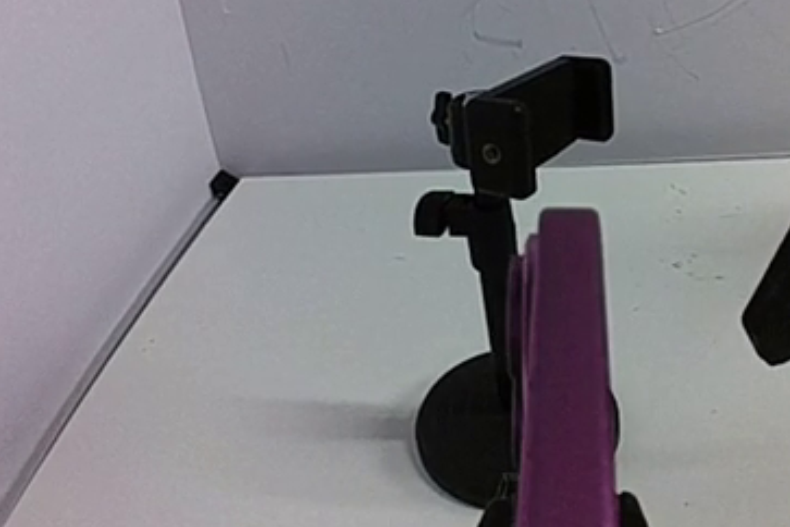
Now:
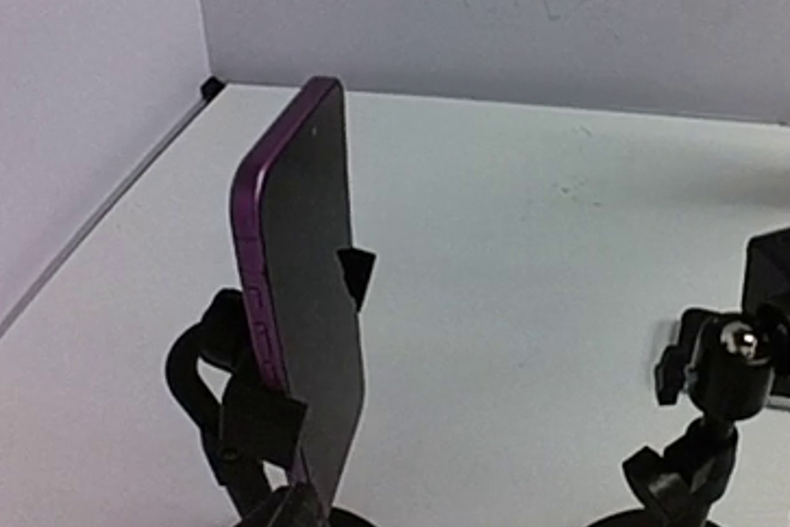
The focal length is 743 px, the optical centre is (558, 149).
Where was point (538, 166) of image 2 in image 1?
[636, 239]
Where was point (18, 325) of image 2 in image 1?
[20, 512]
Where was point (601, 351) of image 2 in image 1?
[781, 468]
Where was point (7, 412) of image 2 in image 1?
out of view
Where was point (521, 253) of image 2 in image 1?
[647, 354]
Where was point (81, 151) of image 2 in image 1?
[75, 279]
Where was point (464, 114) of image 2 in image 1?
hidden
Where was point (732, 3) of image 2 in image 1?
out of view
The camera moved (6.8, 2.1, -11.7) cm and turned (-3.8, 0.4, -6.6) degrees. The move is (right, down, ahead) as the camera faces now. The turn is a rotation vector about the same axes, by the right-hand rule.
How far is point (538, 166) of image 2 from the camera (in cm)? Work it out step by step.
Match in image 1: (636, 239)
Lens distortion: small
Without the rotation = (636, 239) rotated by (3.8, -0.4, 6.6) degrees = (622, 197)
Parallax in x = 622 - 538 = 84 px
Pixels from centre = 622 - 558 = 64 px
Depth = (focal length * move right - pixels from centre * move ahead) / parallax = (743 * 6.8 - 64 * (-11.7)) / 84 = (5052.4 - (-748.8)) / 84 = 5801.2 / 84 = 69.1 cm
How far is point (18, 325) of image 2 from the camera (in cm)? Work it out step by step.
Match in image 1: (20, 512)
Lens distortion: too large to triangulate
Depth ~ 45.1 cm
